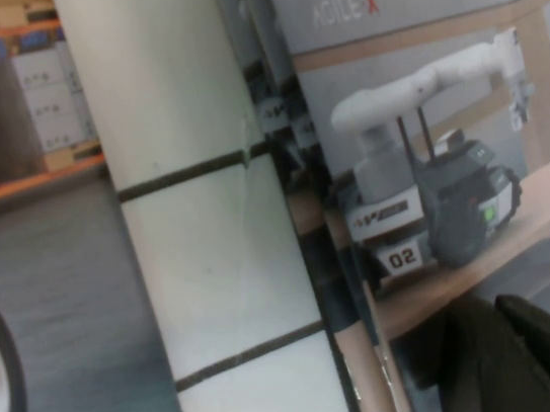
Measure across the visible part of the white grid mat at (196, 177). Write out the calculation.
True size ~ 3.1 cm
Edge pixels: (121, 201), (270, 155)
Size in pixels = sqrt((270 - 121)**2 + (201 - 155)**2) = 156 px
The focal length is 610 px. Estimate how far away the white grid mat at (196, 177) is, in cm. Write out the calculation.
Depth = focal length * true size / size in pixels = 610 * 3.1 / 156 = 12.1 cm
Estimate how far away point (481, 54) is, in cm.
11.1
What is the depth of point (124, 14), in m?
0.11
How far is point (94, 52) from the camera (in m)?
0.11
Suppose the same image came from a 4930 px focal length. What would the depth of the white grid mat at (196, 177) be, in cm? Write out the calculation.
Depth = focal length * true size / size in pixels = 4930 * 3.1 / 156 = 98.0 cm
